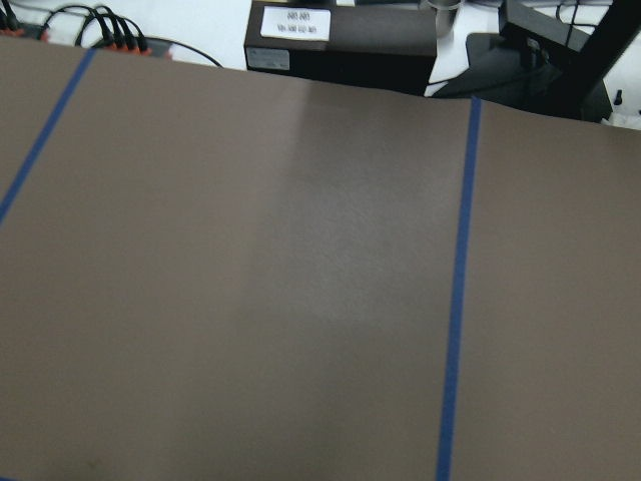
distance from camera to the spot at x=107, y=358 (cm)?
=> 34.4 centimeters
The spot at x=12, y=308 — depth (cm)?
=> 35.2 centimeters
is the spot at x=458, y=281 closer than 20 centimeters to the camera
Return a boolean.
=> False
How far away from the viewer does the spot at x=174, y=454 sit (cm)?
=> 32.6 centimeters
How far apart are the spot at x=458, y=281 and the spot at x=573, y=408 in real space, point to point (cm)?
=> 12.9 centimeters
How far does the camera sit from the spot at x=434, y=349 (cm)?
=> 36.5 centimeters
